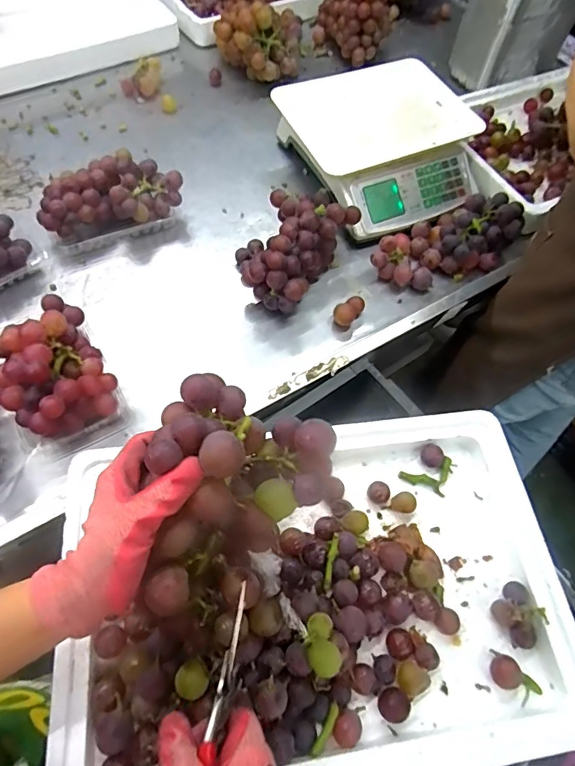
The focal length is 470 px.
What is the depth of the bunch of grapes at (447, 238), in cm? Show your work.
Edges: (378, 279), (522, 211)
True size: about 23.3 cm
Apparent size = sqrt((522 - 378)^2 + (279 - 211)^2) = 159 px
Distance = focal length * true size / apparent size = 470 * 23.3 / 159 = 68.9 cm
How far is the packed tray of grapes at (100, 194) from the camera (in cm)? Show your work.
Edges: (41, 226), (179, 171)
True size: about 21.5 cm
Apparent size = sqrt((179 - 41)^2 + (226 - 171)^2) = 149 px
Distance = focal length * true size / apparent size = 470 * 21.5 / 149 = 67.8 cm
